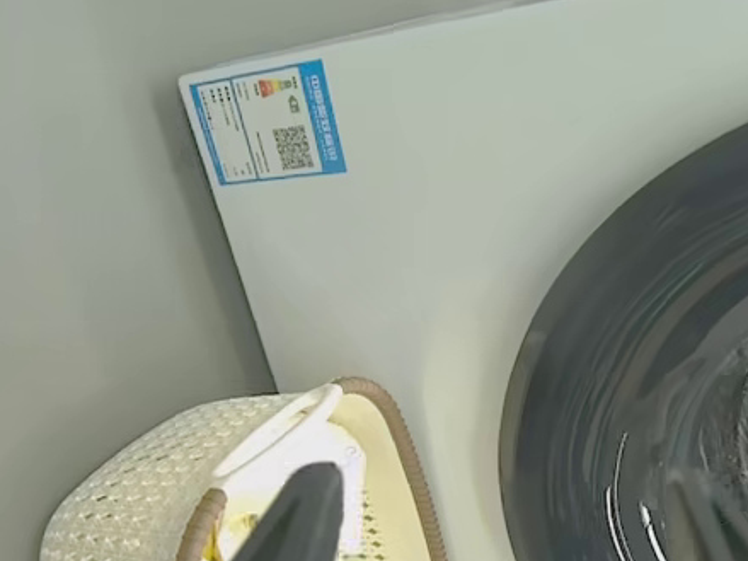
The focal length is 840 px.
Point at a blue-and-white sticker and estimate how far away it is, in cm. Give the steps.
Position in the image: (264, 109)
Edge pixels: (256, 72), (277, 178)
Size in pixels = √((277 - 256)² + (178 - 72)²) = 108 px
Real size ≈ 6.4 cm
Depth = focal length · real size / size in pixels = 840 · 6.4 / 108 = 49.8 cm
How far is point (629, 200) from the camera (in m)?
0.436
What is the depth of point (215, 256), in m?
0.600
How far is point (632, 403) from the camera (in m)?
0.495
